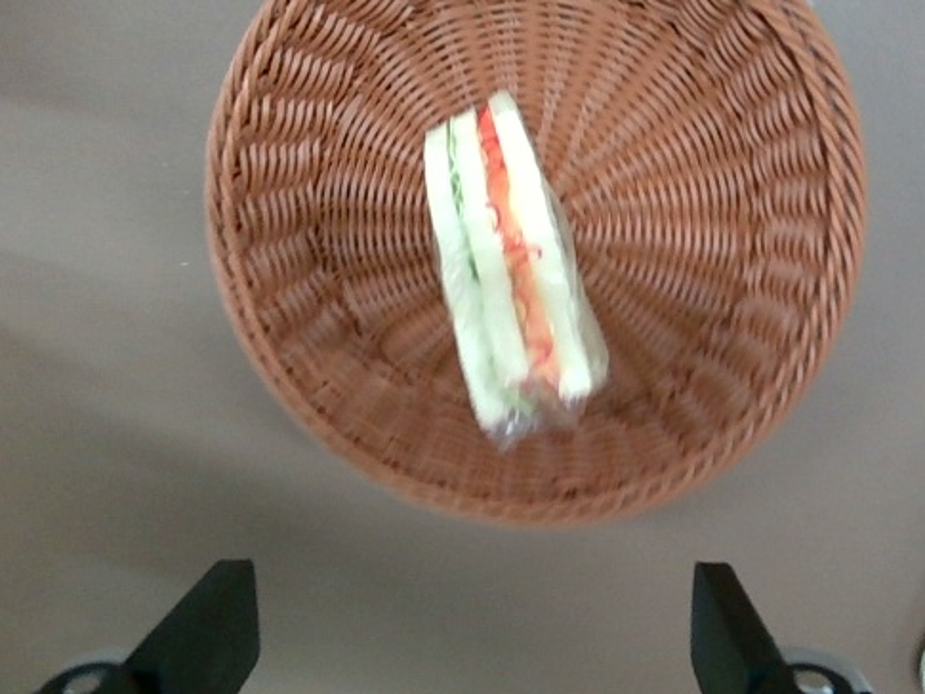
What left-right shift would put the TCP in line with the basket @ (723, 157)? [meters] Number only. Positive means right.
0.104
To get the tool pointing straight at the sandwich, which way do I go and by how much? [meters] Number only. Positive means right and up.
[0.005, 0.053]
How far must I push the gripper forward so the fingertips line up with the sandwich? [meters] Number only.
0.137
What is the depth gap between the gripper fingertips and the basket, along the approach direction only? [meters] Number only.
0.212
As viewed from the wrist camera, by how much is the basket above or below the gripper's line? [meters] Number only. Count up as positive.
0.105
